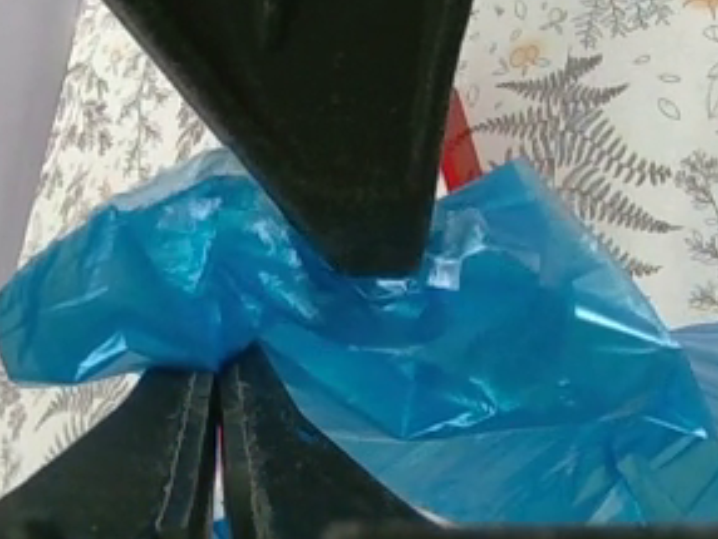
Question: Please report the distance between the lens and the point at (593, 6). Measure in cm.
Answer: 44.7

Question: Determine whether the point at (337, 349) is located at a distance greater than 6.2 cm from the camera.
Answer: Yes.

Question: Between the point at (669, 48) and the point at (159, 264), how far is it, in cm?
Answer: 35.0

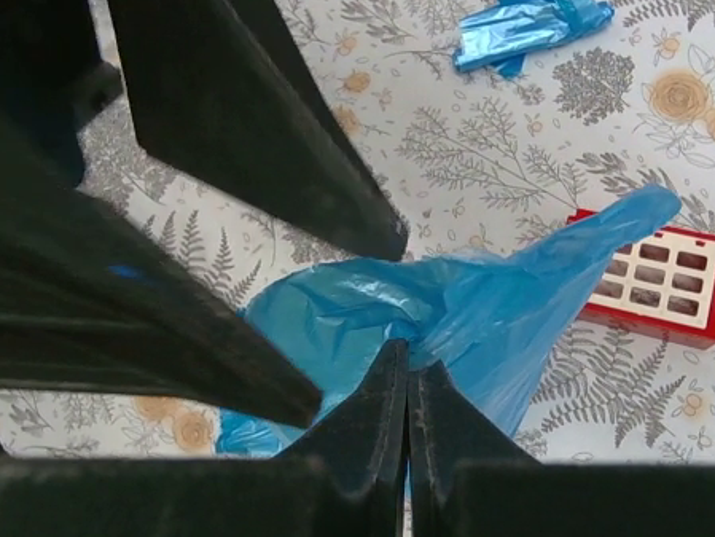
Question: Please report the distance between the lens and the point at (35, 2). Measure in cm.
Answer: 13.3

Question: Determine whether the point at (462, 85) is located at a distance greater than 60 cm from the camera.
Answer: No.

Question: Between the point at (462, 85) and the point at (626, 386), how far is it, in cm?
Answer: 24.8

